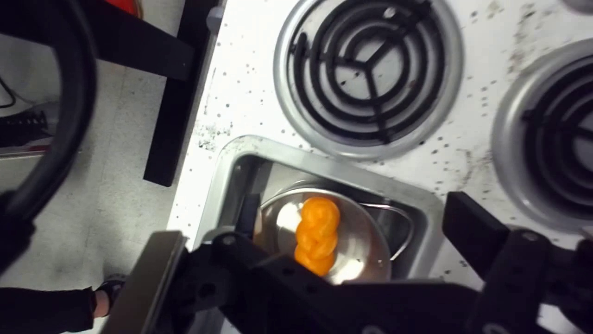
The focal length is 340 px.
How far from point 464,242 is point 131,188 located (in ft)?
3.24

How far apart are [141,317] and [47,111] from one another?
1.03 metres

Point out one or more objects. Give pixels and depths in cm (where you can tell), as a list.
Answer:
- plastic bread [318,234]: 27.4 cm
- silver pot [365,245]

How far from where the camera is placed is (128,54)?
53.3cm

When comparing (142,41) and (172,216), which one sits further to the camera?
(142,41)

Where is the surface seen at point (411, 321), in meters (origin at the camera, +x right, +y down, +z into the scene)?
(0.027, 0.037, 0.081)

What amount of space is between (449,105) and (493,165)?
0.06 metres

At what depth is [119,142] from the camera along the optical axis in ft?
3.15

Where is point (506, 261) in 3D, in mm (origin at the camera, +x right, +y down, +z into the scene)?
(59, 26, 95)

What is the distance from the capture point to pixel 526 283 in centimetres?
8.6

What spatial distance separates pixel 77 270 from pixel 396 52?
3.806 feet

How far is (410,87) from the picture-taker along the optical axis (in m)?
0.23

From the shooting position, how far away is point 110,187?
3.227ft

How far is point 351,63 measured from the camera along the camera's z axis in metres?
0.24

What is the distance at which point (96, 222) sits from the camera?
1009 mm

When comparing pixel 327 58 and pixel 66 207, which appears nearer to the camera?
pixel 327 58

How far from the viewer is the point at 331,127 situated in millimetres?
247

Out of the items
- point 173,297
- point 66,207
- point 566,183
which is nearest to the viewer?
point 173,297
